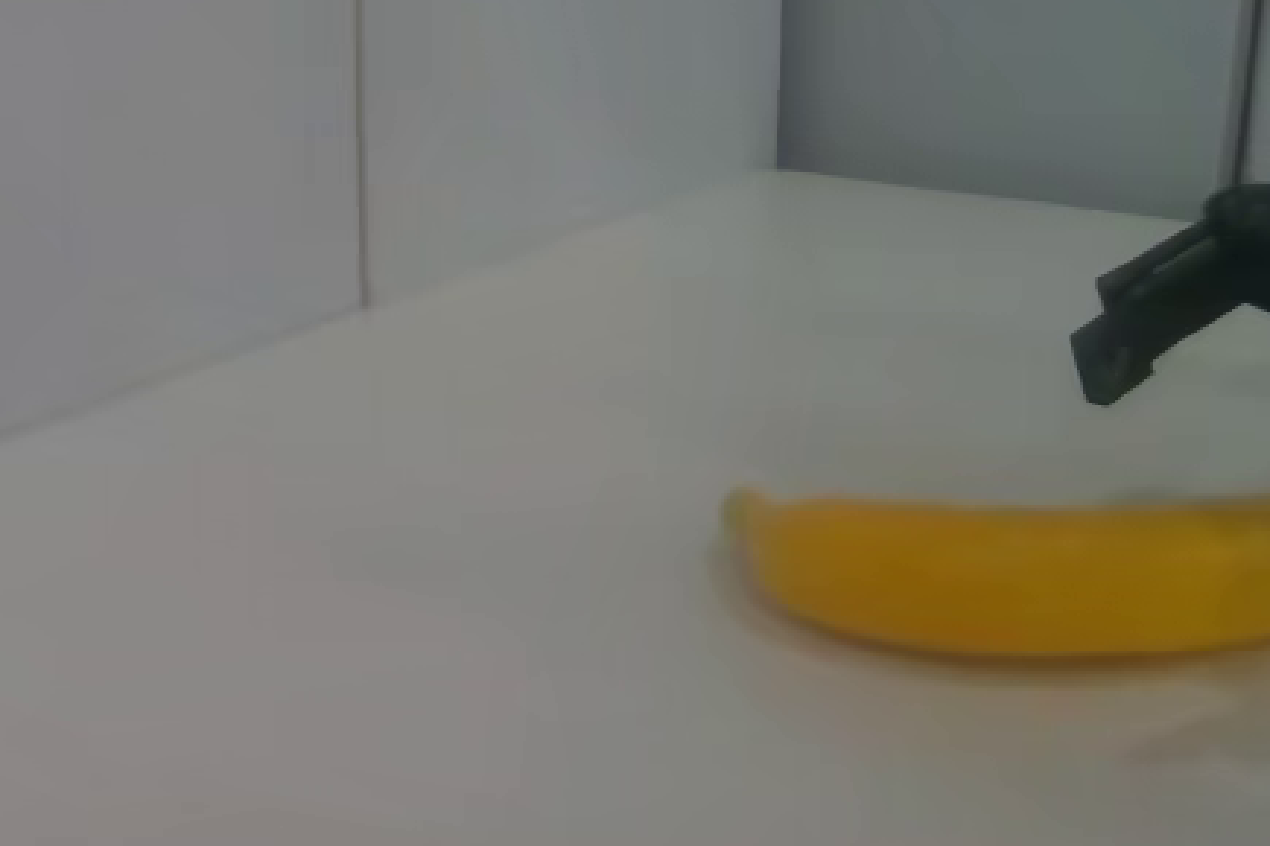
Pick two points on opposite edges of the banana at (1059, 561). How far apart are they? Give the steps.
Physical span: about 3.7 cm
Opposite edges: (1059, 658), (1060, 509)
Apparent span = sqrt((1060 - 1059)^2 + (658 - 509)^2) = 149 px
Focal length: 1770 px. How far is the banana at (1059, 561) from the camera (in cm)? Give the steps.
Depth = focal length * physical span / apparent span = 1770 * 3.7 / 149 = 44.0 cm
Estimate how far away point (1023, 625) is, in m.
0.432
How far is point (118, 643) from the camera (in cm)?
46.1
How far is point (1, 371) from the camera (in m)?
0.599
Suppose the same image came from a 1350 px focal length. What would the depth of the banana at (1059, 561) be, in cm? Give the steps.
Depth = focal length * physical span / apparent span = 1350 * 3.7 / 149 = 33.5 cm
